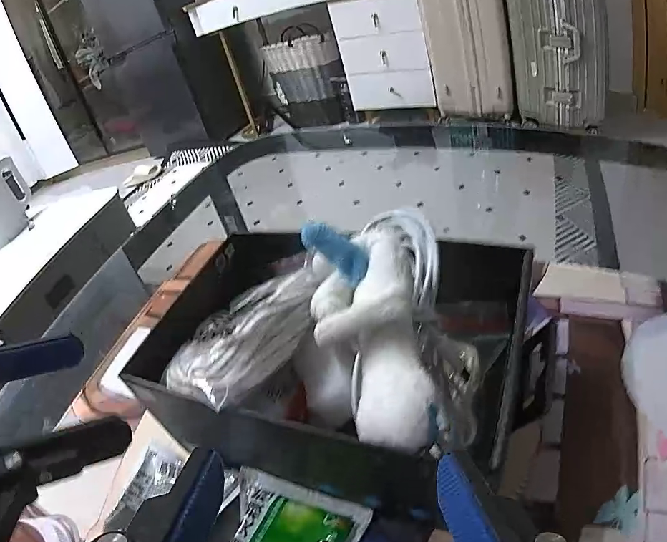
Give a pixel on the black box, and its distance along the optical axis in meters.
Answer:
(280, 429), 0.149 meters

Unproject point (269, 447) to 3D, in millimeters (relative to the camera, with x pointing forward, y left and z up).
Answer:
(166, 26, -71)

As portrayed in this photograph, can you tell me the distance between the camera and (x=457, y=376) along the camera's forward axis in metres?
0.177

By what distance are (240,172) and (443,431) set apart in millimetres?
543

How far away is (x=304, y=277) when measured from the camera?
219 mm

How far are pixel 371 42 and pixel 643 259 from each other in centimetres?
149.3

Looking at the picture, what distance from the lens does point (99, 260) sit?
2.903ft

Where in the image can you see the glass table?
(453, 175)

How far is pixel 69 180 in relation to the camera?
105.81 inches

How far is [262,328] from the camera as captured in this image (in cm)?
19.3

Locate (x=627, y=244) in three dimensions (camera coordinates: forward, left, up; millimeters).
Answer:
(317, -250, 34)

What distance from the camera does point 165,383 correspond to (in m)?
0.197

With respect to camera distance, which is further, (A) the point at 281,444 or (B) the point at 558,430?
(B) the point at 558,430

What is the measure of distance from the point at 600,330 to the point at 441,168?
0.300 m

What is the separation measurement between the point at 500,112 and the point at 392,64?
43.6 centimetres

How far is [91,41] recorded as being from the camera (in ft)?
6.321

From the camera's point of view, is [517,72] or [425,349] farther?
[517,72]

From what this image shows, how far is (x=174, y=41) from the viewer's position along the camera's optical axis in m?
1.719

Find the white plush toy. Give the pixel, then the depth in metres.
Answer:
(385, 375), 0.147 metres

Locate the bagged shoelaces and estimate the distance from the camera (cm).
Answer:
(237, 346), 18.3 cm

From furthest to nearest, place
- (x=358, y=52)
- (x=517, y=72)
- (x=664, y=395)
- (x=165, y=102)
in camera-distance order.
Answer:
(x=165, y=102) > (x=358, y=52) > (x=517, y=72) > (x=664, y=395)
